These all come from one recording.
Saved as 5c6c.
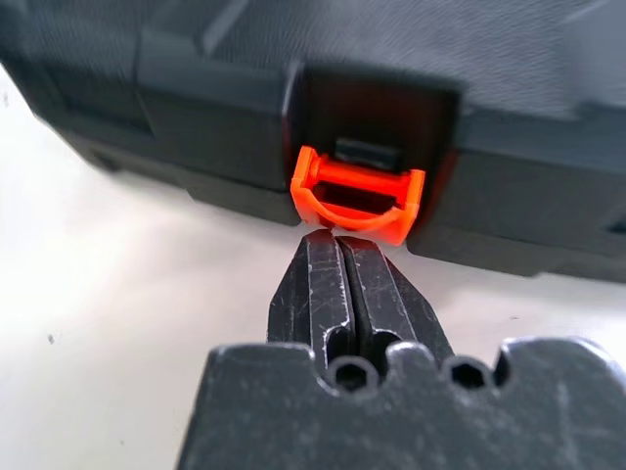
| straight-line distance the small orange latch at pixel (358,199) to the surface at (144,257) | 0.082 metres |
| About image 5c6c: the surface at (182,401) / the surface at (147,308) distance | 0.032 metres |
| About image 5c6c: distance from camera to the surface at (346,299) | 0.067 metres |
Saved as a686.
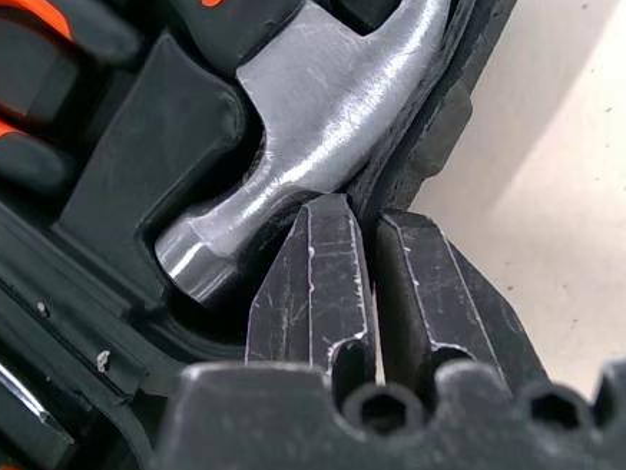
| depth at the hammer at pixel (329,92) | 0.106 metres |
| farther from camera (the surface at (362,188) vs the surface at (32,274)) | the surface at (32,274) |
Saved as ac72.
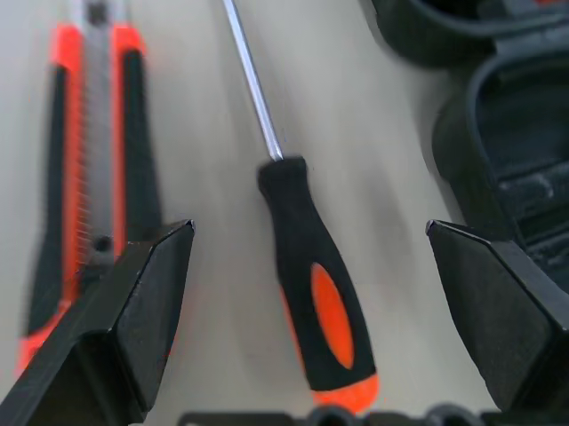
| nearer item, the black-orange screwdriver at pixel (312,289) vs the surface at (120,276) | the surface at (120,276) |
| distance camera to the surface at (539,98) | 0.145 metres |
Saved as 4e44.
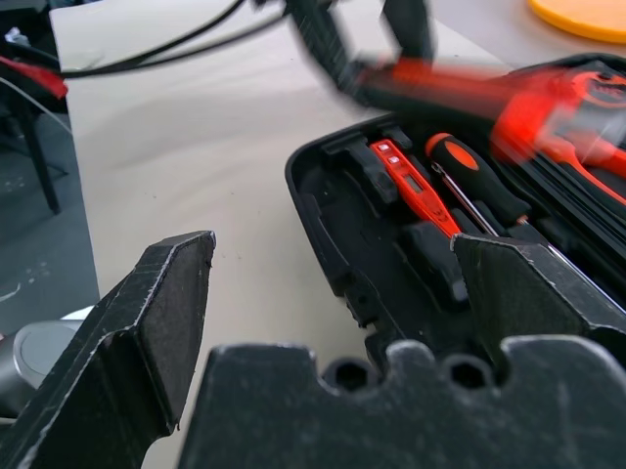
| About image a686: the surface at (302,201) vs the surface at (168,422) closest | the surface at (168,422) |
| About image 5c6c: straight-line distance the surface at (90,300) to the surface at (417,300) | 0.109 metres |
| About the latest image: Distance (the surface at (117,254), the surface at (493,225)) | 0.238 metres |
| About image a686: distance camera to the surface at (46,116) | 0.148 metres |
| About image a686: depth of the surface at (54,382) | 0.138 metres |
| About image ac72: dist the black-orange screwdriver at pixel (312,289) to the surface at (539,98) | 0.126 metres |
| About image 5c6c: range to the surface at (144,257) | 0.133 metres |
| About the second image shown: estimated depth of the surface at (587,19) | 0.134 metres |
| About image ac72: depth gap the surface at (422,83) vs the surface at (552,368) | 0.096 metres |
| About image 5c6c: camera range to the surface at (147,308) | 0.125 metres |
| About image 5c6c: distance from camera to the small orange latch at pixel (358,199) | 0.090 metres |
